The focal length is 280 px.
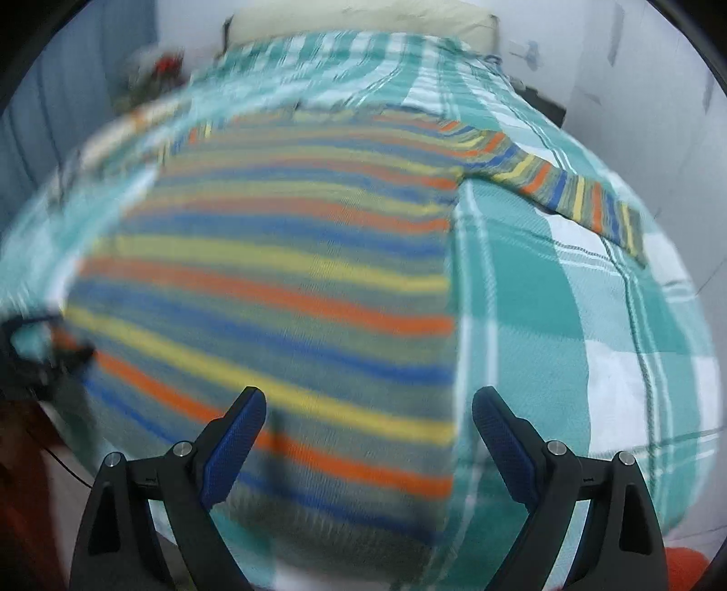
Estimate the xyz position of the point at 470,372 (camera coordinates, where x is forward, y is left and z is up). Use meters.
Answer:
(0.137, -0.054, -0.032)

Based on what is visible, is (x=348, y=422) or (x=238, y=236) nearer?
(x=348, y=422)

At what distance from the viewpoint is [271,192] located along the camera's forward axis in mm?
216

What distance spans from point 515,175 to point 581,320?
0.192m

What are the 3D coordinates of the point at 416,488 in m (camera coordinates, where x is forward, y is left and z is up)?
(0.108, -0.023, -0.081)

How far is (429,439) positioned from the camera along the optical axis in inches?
4.72

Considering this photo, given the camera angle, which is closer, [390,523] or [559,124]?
[390,523]

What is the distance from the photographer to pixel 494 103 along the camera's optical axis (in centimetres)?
49.6

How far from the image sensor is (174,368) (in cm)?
13.1

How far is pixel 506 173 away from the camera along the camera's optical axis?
0.258m

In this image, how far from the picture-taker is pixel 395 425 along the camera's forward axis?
123 millimetres

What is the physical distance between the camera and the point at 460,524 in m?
0.098

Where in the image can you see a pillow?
[363,20]

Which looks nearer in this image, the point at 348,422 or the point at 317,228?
the point at 348,422

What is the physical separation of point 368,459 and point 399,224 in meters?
0.155

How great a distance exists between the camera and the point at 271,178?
9.08 inches

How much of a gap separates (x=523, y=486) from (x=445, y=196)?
22.6cm

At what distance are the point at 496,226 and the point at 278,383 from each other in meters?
0.197
